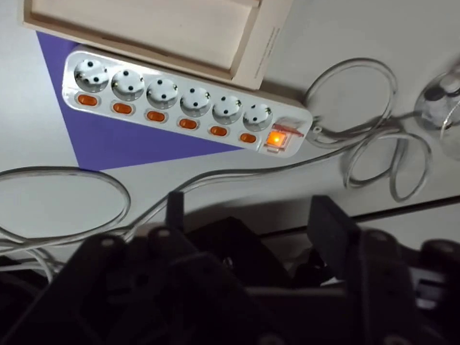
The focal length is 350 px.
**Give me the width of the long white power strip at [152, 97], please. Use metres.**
0.073m.

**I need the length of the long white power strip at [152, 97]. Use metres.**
0.304m.

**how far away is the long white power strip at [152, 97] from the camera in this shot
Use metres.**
0.443m.

